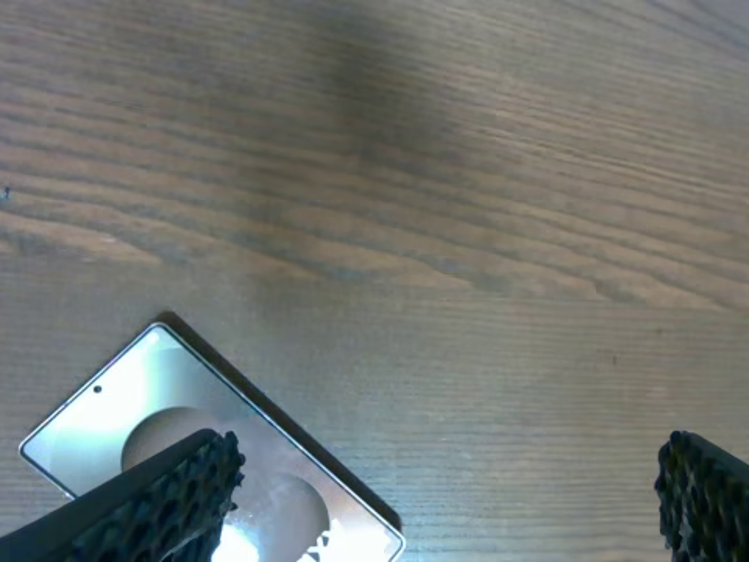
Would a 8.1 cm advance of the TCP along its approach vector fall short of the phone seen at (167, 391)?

Yes

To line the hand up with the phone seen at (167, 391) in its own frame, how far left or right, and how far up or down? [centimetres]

Left 12.8 cm / down 7.3 cm

